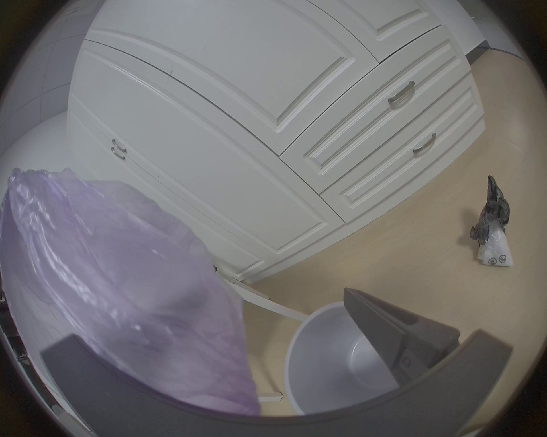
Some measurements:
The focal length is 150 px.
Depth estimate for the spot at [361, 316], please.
~67 mm
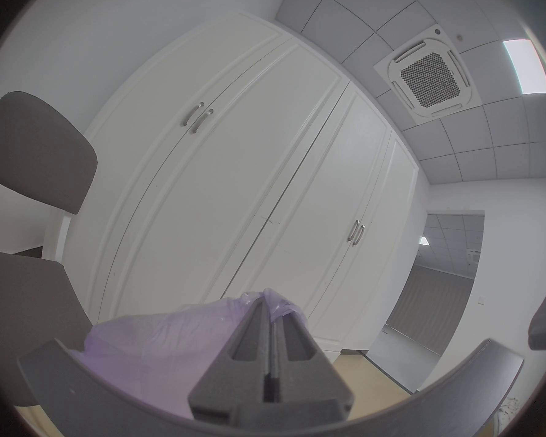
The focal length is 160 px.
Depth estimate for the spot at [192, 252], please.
~474 mm
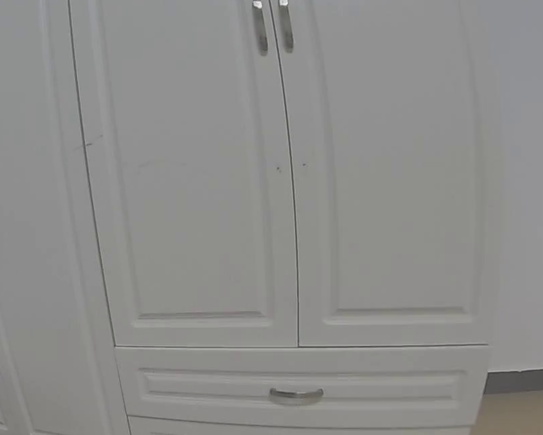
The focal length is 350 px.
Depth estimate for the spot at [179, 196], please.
~654 mm
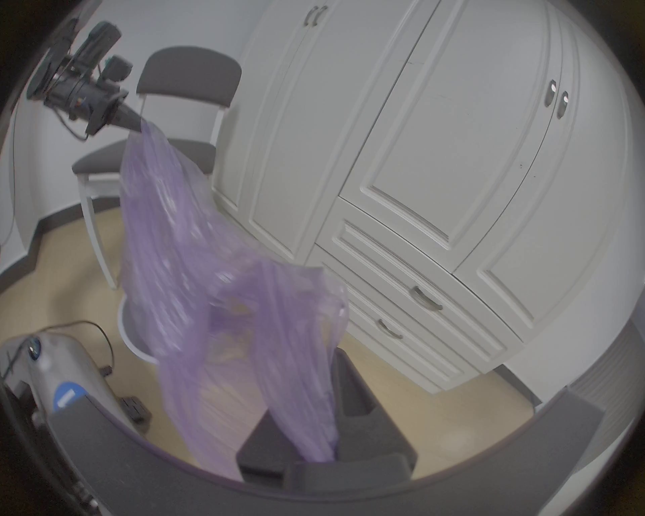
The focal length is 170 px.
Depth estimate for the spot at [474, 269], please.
~371 mm
